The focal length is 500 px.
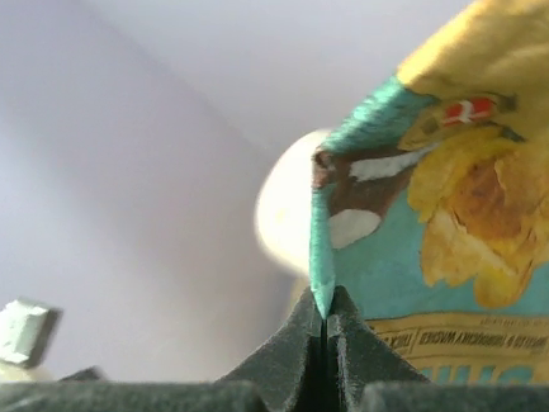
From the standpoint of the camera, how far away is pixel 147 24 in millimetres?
833

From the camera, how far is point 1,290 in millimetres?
671

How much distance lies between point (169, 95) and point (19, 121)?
0.25 metres

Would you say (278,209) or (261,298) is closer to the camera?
(278,209)

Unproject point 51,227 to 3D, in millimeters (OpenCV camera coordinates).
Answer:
(-309, 32, 727)

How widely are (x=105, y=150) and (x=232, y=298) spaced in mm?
329

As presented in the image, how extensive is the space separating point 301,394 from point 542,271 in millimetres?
155

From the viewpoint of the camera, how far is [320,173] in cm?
13.0

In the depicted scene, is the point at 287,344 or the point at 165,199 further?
the point at 165,199

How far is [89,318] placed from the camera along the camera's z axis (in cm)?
73.7

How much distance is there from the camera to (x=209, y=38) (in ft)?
2.69

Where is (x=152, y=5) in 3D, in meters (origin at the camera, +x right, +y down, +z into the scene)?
(-0.181, -0.300, 0.795)

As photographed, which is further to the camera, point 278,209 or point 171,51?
point 171,51

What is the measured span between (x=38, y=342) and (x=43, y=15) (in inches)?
23.33

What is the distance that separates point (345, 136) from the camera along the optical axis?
129mm

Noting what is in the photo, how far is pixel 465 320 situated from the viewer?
17.7 cm

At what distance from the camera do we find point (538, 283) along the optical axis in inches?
7.43

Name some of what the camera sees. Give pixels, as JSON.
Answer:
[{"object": "bag", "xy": [498, 226]}]
